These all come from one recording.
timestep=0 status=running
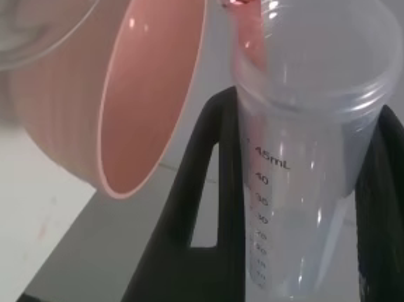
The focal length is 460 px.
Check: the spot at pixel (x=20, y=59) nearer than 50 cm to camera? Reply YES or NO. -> YES
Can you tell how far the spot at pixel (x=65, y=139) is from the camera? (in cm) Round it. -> 21 cm
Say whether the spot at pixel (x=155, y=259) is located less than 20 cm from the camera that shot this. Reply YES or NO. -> YES
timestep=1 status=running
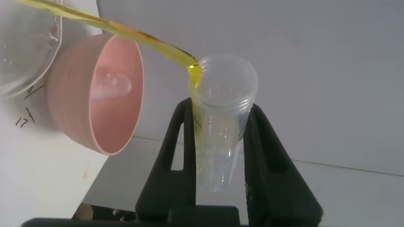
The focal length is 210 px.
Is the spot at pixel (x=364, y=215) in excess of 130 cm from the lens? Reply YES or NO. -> NO
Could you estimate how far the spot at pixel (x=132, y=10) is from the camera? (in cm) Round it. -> 29 cm
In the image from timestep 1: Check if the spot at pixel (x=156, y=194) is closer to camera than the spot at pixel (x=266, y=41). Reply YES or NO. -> YES
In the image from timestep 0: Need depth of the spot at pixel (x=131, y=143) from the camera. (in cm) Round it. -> 30 cm
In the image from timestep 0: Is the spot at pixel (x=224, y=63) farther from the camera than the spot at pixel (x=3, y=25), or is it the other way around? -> the spot at pixel (x=224, y=63)
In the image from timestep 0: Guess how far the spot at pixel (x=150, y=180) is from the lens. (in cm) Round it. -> 50 cm
